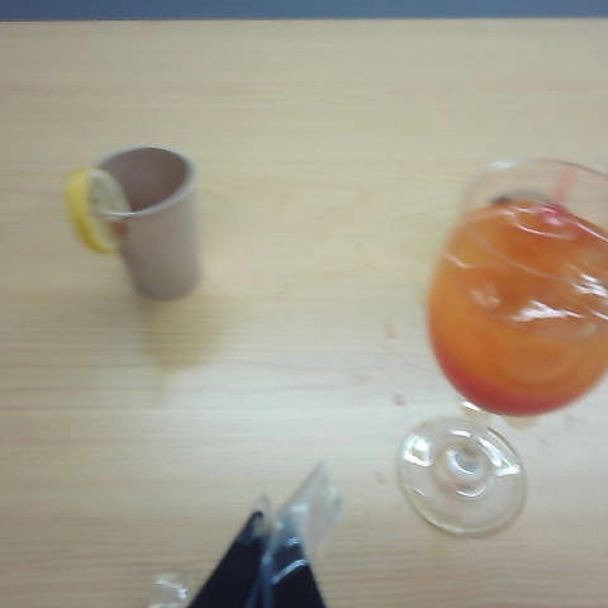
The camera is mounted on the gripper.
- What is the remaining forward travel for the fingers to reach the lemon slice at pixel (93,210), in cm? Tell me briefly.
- About 26.8 centimetres along the axis.
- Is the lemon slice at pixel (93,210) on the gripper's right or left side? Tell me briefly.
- I'm going with left.
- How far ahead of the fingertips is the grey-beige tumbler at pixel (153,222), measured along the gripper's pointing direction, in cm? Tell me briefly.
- 28.8 centimetres in the pointing direction.
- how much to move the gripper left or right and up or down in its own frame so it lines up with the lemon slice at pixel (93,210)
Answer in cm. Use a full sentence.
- It's 13.4 centimetres to the left and 4.0 centimetres down in the gripper's frame.
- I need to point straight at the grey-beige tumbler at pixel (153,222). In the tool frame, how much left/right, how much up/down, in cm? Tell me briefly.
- Go 10.5 centimetres to the left and 5.5 centimetres down.
